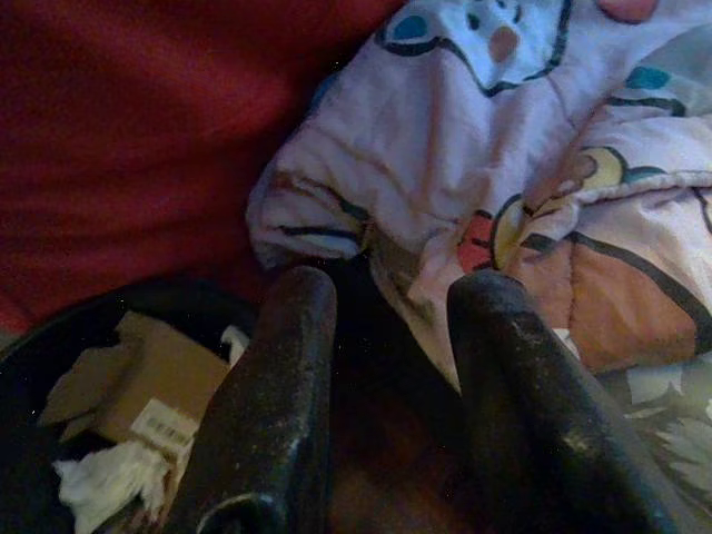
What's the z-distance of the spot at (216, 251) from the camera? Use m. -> 0.428
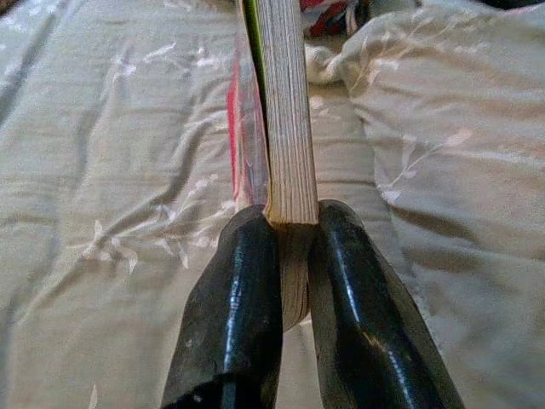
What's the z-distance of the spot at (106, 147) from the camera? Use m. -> 0.445
